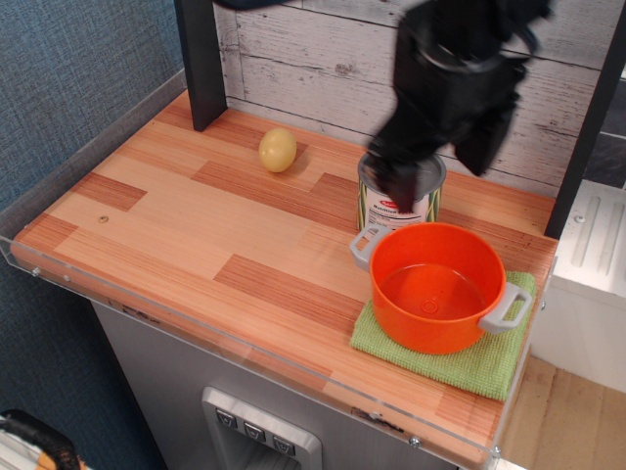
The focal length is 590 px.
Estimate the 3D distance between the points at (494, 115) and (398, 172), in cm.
7.2
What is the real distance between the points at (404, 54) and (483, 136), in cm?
7.9
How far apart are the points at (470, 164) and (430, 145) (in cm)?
6.0
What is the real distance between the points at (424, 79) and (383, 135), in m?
0.04
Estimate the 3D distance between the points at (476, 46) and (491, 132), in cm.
8.5
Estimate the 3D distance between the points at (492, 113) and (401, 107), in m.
0.06
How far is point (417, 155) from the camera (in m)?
0.34
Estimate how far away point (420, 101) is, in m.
0.32
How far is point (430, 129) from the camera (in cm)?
31.8
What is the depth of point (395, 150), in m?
0.33
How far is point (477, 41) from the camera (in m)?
0.27
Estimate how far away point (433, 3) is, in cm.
27.5
